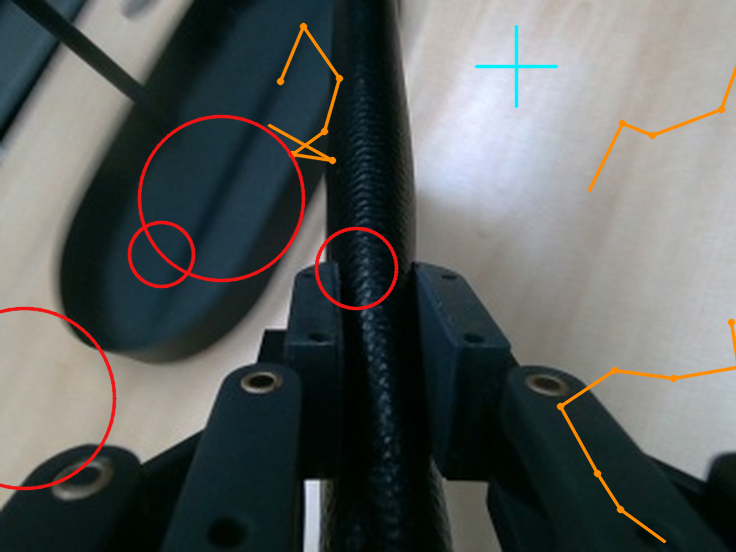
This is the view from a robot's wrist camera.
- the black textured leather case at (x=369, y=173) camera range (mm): 128
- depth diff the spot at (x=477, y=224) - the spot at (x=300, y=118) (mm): -66
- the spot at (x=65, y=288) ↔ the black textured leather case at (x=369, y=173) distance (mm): 238
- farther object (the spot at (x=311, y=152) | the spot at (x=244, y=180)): spot at (x=244, y=180)
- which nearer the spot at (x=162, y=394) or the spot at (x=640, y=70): spot at (x=640, y=70)
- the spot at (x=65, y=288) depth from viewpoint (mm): 281
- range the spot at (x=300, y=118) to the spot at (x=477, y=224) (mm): 130
